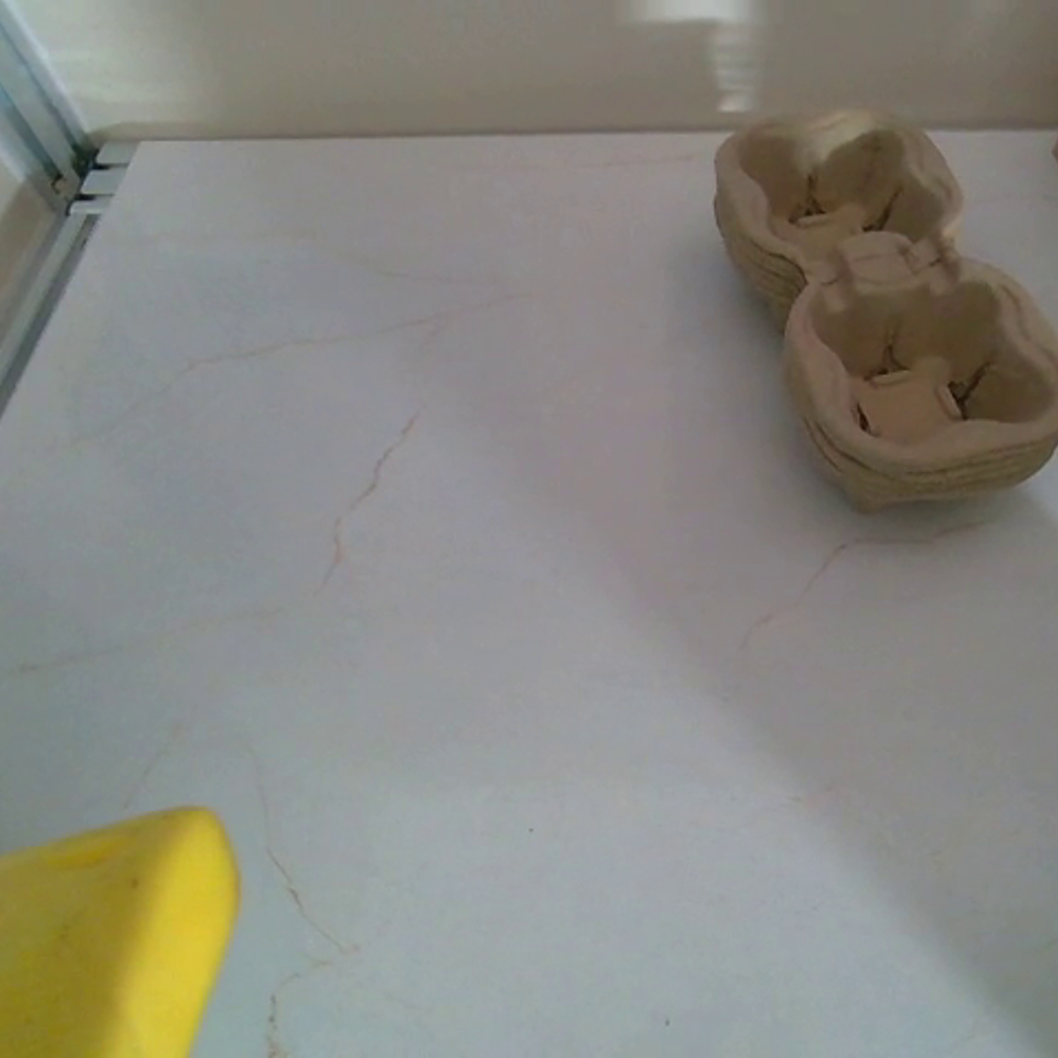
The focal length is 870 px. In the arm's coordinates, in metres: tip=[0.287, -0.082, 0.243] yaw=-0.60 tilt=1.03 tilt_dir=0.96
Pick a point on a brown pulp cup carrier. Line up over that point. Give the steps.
Brown pulp cup carrier: pixel (929, 375)
Spot straight below the gripper: (652, 1012)
Error right in the image ~ 0.124 m
Error up in the image ~ 0.246 m
Image right, in the arm's axes = (cos(yaw), sin(yaw)) = (cos(-0.60), sin(-0.60)) = (0.825, -0.565)
Image up, in the arm's axes = (-sin(yaw), cos(yaw)) = (0.565, 0.825)
Move = error right * image right + error up * image up = 0.124 * (0.825, -0.565) + 0.246 * (0.565, 0.825) = (0.241, 0.133) m
Goal = tip + move = (0.287, -0.082) + (0.241, 0.133) = (0.528, 0.051) m
Length of the move = sqrt(0.241**2 + 0.133**2) = 0.275 m
Lined up before moving (within 0.02 m)? 0.275 >= 0.02, so no
